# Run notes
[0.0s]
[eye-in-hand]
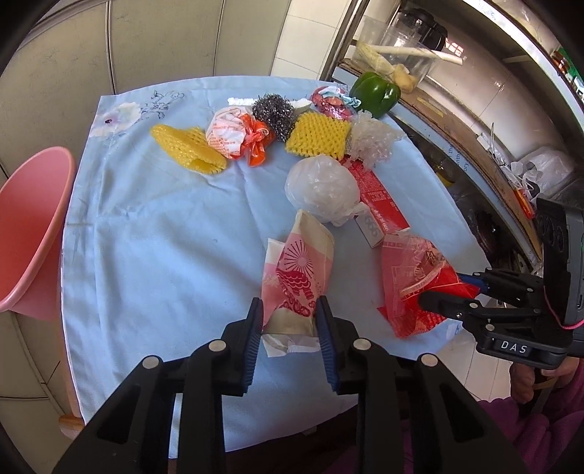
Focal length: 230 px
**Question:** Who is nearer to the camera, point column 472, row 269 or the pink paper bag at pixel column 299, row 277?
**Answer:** The pink paper bag at pixel column 299, row 277 is the nearer one.

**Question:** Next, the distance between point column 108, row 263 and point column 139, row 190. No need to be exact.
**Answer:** Around 0.07 metres.

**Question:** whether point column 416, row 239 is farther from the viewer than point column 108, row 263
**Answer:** yep

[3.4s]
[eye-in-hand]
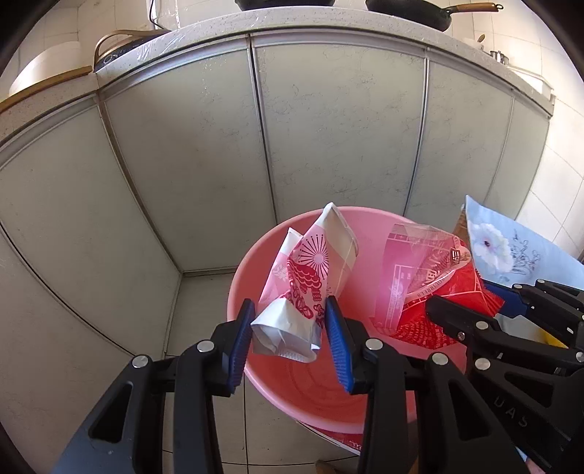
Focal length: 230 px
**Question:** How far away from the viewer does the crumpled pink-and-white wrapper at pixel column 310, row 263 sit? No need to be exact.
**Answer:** Somewhere near 0.12 metres.

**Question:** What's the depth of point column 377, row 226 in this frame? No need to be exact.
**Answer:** Estimated at 0.25 metres.

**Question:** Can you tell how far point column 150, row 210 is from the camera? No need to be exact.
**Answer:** 0.56 metres or so.

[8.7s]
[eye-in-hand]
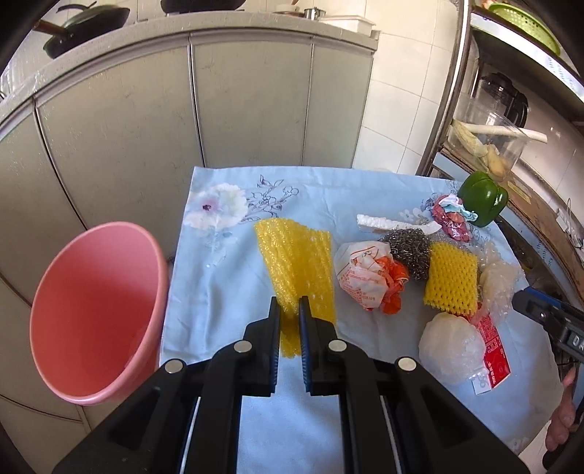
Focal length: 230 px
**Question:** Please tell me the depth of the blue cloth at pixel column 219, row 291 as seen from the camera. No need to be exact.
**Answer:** That's 0.19 metres.

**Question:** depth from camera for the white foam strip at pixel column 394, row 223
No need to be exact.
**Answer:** The white foam strip at pixel column 394, row 223 sits about 0.23 metres away.

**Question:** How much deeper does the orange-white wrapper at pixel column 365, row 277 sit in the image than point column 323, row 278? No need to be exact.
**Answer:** by 0.03 metres

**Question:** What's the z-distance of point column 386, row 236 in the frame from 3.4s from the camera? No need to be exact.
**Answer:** Point column 386, row 236 in the frame from 3.4s sits about 0.25 metres away.

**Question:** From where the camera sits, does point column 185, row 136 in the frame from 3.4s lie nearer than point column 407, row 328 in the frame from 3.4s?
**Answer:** nope

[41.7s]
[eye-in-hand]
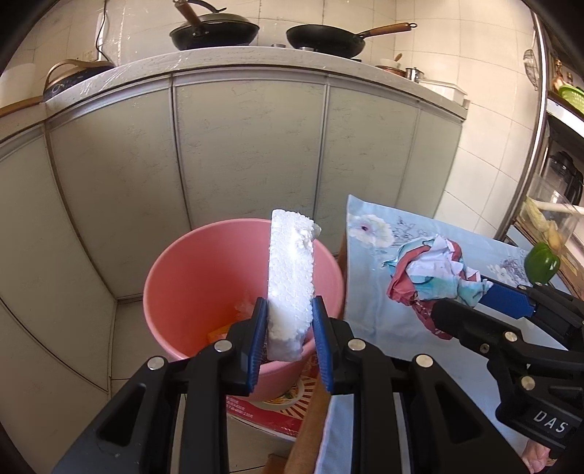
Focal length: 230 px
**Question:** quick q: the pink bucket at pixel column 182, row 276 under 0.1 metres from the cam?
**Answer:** nope

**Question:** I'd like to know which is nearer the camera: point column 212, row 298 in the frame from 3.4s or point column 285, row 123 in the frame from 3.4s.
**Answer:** Point column 285, row 123 in the frame from 3.4s is the nearer one.

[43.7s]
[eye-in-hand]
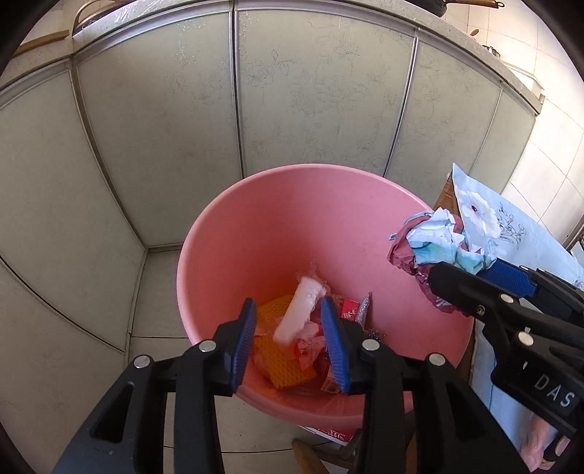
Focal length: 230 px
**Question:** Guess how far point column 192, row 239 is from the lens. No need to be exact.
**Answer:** I'd estimate 0.15 metres.

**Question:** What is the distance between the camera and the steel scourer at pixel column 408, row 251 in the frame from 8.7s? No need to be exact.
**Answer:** It's 0.18 metres away.

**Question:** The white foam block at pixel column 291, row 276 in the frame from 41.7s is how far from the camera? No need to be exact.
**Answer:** Looks like 0.13 metres.

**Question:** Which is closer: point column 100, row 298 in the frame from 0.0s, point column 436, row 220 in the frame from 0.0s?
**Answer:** Point column 100, row 298 in the frame from 0.0s is closer.

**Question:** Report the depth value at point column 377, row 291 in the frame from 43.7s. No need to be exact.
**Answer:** The camera is 0.27 metres from point column 377, row 291 in the frame from 43.7s.

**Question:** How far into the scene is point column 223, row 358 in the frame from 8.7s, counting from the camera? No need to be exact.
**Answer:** I'd say 0.07 metres.

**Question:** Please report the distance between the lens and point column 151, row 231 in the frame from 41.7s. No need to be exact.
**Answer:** 0.57 metres or so.

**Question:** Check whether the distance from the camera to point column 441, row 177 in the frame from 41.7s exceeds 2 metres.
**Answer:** nope

